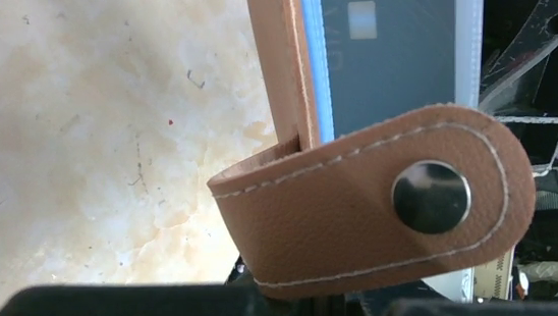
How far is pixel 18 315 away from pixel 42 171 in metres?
0.19

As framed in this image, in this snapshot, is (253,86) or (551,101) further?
(253,86)

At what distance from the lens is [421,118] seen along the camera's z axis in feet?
0.19

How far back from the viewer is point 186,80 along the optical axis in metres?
0.29

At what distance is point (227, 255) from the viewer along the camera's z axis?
11.74 inches

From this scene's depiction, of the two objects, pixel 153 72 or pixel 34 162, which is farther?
pixel 153 72

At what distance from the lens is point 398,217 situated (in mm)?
60

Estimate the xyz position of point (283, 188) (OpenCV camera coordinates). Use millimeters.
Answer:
(1, 5, 67)

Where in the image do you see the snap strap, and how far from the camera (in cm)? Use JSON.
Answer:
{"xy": [351, 206], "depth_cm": 6.2}

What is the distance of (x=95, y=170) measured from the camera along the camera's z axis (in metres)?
0.23

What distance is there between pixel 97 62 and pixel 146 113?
0.122 feet

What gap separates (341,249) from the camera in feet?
0.21

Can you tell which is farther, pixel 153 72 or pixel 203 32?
pixel 203 32

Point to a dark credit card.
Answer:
(396,44)

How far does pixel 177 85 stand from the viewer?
28.4 cm

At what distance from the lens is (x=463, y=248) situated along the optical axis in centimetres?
5.8

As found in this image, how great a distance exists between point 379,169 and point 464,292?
81.8 centimetres

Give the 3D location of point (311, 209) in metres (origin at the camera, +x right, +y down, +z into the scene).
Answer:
(0.005, 0.008, 0.065)

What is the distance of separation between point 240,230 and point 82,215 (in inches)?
6.93
